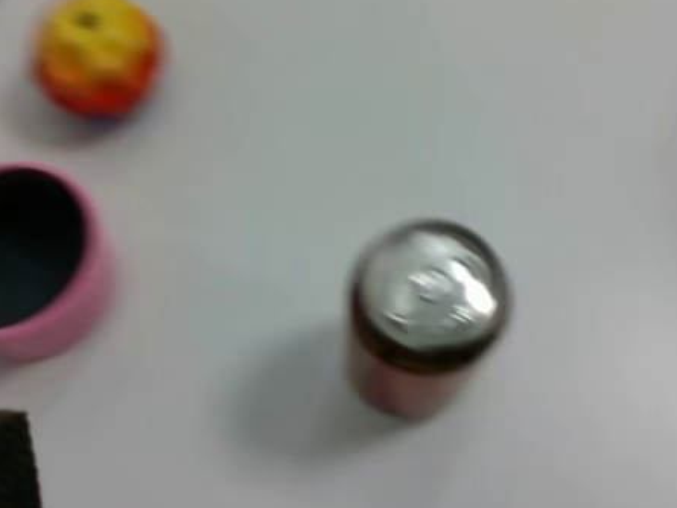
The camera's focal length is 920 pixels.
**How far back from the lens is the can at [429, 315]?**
approximately 34.9 cm

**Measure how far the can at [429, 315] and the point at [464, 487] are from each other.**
approximately 11.2 cm

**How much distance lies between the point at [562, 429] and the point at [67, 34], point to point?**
approximately 30.9 cm

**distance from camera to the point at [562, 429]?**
approximately 43.7 cm

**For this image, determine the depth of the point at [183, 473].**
approximately 42.6 cm

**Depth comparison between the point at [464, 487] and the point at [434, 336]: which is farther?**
the point at [464, 487]

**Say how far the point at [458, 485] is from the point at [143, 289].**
approximately 17.9 cm

